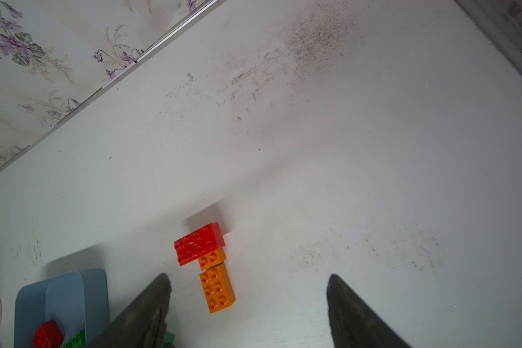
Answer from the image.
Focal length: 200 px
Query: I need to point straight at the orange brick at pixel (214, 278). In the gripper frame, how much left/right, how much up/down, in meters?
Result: To center the orange brick at pixel (214, 278) on the tool axis, the gripper moves 0.040 meters to the left and 0.144 meters down.
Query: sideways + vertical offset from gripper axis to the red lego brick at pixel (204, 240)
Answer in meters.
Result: Shift 0.052 meters to the left and 0.098 meters down.
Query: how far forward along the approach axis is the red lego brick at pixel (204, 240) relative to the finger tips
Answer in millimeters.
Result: Around 128 millimeters to go.
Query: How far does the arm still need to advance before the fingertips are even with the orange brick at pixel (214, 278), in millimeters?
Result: Looks like 111 millimeters.
